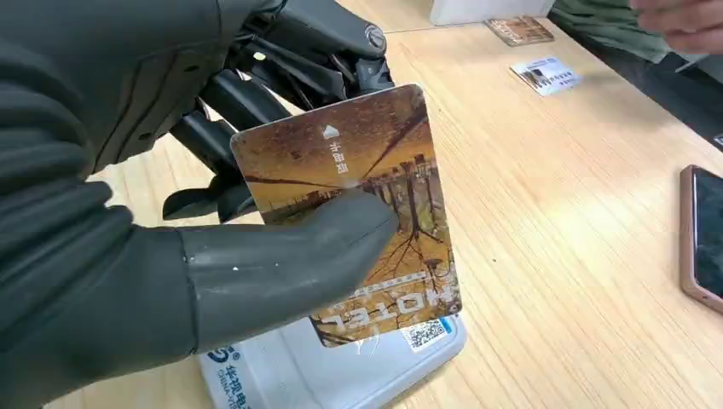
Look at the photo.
Prompt: I'd like the distance from the camera to the surface at (669,287). I need it in cm. Answer in a sentence.
Response: The photo places the surface at (669,287) at a depth of 27.6 centimetres.

Prompt: At which pixel can you see a grey-white sensor, and how far away, in cm? Write not visible for anything that's not in the picture.
Response: (341,378), 16.6 centimetres

